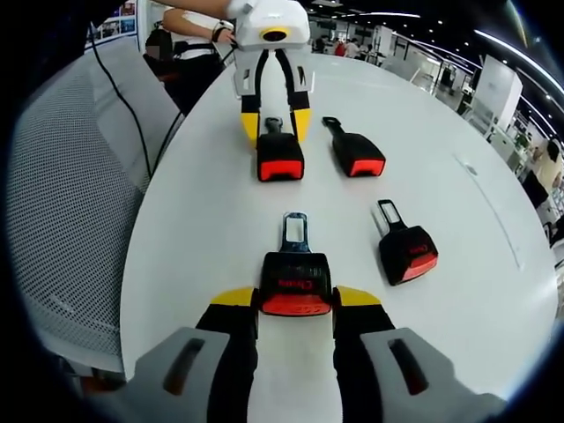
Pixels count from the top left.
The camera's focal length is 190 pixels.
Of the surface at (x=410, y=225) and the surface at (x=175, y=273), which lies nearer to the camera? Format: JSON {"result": "surface at (x=175, y=273)"}
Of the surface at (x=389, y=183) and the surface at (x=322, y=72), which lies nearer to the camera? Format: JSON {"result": "surface at (x=389, y=183)"}
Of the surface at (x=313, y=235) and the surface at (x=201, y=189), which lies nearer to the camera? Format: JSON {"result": "surface at (x=313, y=235)"}
